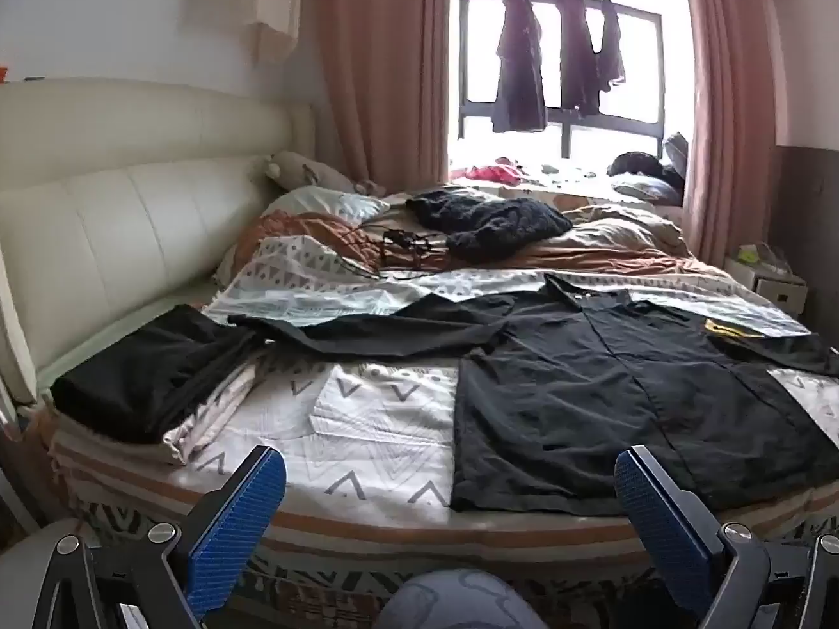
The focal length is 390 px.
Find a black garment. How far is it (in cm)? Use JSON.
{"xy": [484, 230], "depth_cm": 112.7}
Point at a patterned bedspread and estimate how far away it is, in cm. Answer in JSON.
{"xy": [364, 519], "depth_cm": 31.0}
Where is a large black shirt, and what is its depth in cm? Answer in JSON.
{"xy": [570, 377], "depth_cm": 54.6}
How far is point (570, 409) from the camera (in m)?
0.458
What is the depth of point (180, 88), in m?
0.845
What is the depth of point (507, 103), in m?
1.883
